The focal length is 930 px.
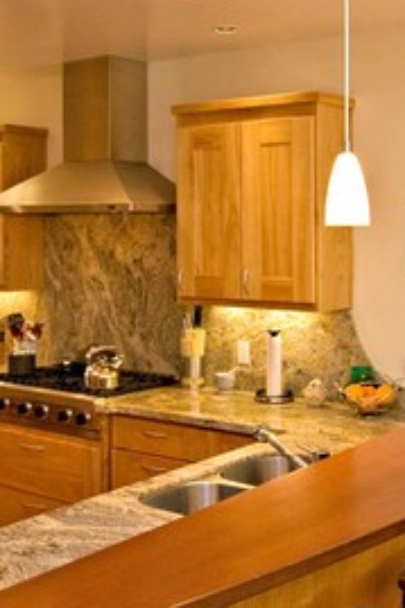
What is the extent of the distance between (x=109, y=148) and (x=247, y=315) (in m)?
1.16

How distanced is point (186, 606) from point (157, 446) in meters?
2.62

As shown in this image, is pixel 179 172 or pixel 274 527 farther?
pixel 179 172

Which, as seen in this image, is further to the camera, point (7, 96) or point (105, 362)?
point (7, 96)

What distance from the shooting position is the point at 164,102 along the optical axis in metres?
5.03

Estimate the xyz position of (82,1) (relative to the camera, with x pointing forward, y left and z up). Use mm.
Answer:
(3635, 477, 1206)

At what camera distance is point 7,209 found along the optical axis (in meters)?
5.02

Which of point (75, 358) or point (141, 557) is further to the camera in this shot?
point (75, 358)

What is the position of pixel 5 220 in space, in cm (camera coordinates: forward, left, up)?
(552, 118, 50)

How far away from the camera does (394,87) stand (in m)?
4.22

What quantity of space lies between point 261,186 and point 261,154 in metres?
0.15

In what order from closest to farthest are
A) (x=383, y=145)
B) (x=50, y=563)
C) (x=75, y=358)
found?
(x=50, y=563) < (x=383, y=145) < (x=75, y=358)

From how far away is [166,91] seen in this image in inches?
198

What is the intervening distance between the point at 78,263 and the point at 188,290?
1.14 meters

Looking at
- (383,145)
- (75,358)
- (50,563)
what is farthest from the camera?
(75,358)

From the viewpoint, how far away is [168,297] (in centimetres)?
512

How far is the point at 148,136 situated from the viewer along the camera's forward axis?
512 cm

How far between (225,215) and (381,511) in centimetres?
244

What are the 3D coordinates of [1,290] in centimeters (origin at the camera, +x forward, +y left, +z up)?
(559, 122, 9)

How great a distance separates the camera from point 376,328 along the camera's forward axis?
432cm

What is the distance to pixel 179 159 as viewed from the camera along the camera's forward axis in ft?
15.1

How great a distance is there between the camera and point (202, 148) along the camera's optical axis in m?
4.53

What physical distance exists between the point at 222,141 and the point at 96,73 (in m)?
0.93
